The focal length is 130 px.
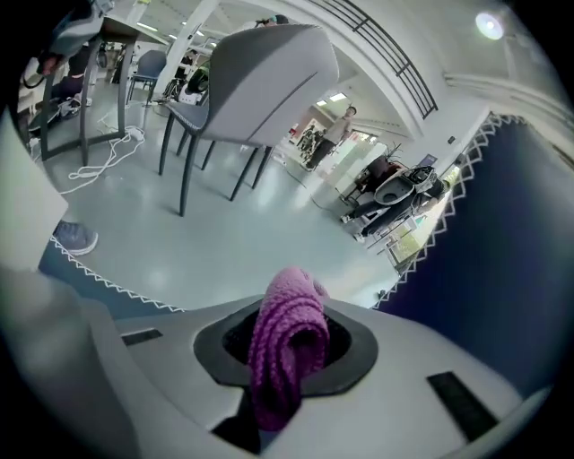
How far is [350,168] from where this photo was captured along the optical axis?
3.291m

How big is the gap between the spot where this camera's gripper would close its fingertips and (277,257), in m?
0.688

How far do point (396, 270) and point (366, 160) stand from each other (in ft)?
8.655

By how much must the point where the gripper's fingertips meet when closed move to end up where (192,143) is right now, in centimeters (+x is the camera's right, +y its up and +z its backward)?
(-31.0, 32.7, -23.7)

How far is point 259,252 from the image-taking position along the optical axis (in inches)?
28.66

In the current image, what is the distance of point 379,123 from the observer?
10.518 feet

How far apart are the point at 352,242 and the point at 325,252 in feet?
2.399

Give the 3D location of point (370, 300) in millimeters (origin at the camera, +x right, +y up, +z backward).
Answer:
(761, -687, -1058)

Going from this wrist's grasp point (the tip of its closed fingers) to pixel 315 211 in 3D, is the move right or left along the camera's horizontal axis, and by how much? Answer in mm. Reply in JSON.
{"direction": "right", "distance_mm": 305}

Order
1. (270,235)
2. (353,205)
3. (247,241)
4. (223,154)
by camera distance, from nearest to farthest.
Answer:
(247,241) < (270,235) < (223,154) < (353,205)

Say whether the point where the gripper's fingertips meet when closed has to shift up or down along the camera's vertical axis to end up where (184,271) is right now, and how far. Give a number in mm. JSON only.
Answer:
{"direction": "down", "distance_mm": 120}

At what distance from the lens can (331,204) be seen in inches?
82.49

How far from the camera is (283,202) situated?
123.6 centimetres

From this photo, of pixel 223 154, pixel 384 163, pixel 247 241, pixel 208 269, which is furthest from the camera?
pixel 384 163

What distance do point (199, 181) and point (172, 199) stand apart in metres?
0.245

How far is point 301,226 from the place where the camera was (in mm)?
1149

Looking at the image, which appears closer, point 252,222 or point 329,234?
point 252,222

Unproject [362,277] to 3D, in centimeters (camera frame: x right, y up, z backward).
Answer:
(74.8, -51.1, -123.1)

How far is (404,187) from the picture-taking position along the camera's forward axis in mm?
1194

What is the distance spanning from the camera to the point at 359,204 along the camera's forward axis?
3.112 m

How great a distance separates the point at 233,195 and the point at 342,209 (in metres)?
2.002

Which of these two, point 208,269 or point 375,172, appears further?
point 375,172

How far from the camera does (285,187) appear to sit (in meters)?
1.465

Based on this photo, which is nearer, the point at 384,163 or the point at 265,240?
the point at 265,240

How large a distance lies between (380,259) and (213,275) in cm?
230.0

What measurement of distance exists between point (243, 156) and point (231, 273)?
1310mm

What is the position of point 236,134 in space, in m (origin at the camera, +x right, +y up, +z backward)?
(-0.174, 0.306, -0.374)
